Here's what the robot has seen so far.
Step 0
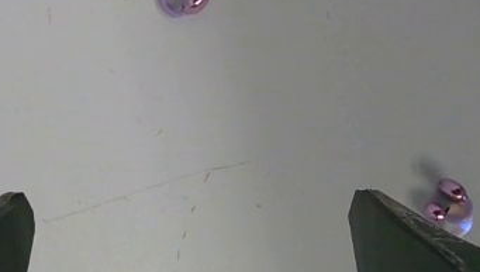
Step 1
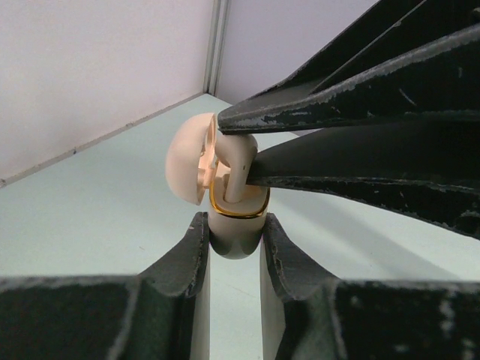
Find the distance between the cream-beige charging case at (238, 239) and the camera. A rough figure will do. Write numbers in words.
twelve centimetres
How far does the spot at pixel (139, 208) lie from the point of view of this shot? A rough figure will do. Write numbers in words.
fifty-one centimetres
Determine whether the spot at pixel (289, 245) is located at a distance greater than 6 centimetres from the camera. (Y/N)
Y
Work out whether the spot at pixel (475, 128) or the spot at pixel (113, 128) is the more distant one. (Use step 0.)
the spot at pixel (475, 128)
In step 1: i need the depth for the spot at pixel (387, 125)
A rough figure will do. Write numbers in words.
ten centimetres
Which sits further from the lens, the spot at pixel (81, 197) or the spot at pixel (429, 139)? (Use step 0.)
the spot at pixel (429, 139)
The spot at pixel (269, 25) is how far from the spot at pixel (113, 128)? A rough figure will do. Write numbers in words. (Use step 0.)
eleven centimetres
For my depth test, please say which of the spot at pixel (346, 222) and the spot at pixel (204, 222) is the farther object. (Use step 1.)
the spot at pixel (346, 222)
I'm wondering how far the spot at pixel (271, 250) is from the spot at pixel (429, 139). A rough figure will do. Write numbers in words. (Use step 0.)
thirteen centimetres
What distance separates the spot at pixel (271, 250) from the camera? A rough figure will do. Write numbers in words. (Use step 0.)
thirty-six centimetres
